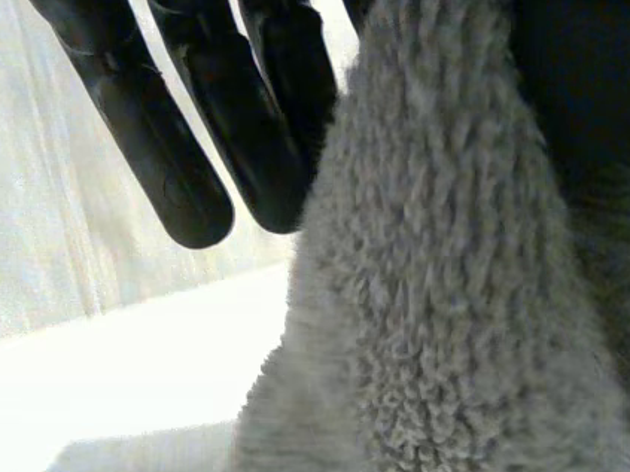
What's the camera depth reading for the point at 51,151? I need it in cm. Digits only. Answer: 62.9
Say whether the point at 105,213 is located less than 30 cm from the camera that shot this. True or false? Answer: False
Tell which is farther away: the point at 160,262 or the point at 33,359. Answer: point at 160,262
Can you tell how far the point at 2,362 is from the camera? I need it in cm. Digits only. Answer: 58.2
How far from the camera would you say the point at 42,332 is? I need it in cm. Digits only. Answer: 64.1
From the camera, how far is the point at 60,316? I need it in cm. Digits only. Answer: 64.8
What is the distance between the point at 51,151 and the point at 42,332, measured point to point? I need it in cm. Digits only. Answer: 19.3
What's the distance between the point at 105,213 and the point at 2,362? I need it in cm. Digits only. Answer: 18.0
